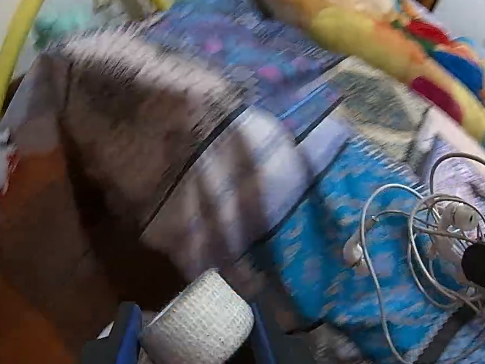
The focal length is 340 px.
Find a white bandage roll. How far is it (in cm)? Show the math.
Position in the image: (207, 322)
Opposite edges: (171, 301), (226, 359)
Span in pixels = √((226 - 171)² + (359 - 301)²) = 80 px
Actual span ≈ 2.5 cm
Distance from the camera = focal length × actual span / span in pixels = 340 × 2.5 / 80 = 10.6 cm
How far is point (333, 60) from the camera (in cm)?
49.2
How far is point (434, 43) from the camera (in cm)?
58.5
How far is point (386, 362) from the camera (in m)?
0.34
